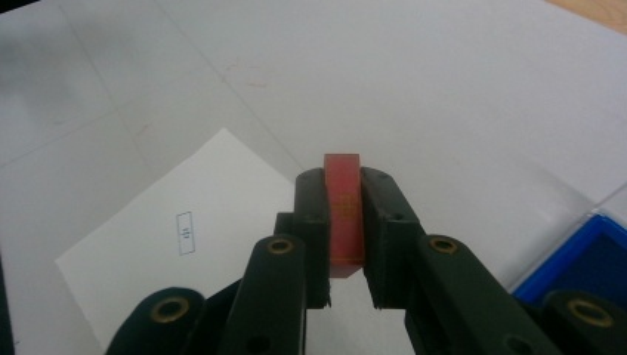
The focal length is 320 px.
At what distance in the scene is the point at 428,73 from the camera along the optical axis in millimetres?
275

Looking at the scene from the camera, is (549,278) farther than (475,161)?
No

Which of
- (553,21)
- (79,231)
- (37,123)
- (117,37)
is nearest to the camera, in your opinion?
(79,231)

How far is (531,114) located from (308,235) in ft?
0.79

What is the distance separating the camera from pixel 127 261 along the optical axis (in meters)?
0.20

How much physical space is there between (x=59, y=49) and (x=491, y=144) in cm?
42.2

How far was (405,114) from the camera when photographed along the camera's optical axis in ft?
0.83

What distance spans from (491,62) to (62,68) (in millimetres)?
406

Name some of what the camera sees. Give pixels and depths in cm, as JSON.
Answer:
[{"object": "blue tray", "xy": [583, 259], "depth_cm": 16.9}, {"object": "paper sheet", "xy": [169, 237], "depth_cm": 21.2}, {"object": "small red block", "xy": [343, 215], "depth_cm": 9.3}]

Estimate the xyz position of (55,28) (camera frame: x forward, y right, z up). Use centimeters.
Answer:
(35.4, -28.6, 16.5)

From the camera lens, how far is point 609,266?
166mm

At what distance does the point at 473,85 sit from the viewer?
264 millimetres

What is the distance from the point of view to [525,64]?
271 mm

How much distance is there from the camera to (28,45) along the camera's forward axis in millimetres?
341

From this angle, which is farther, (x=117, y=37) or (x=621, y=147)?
(x=117, y=37)

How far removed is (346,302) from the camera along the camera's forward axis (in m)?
0.18

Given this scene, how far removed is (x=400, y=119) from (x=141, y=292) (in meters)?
0.21

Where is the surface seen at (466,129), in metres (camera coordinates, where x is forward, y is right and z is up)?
(0.239, 0.115, 0.036)
